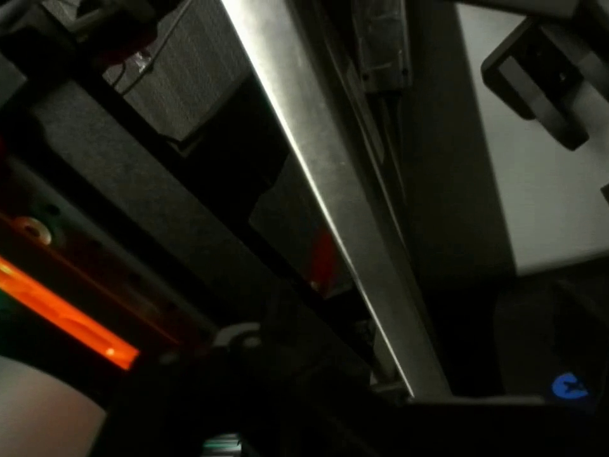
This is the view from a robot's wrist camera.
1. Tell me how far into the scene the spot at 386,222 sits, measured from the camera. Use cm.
16 cm
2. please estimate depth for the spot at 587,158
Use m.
0.20 m
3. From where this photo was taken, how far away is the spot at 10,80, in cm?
15 cm
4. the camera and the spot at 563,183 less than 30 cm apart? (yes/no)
Yes
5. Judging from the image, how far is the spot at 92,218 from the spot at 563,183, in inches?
9 in
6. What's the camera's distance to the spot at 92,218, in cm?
23 cm
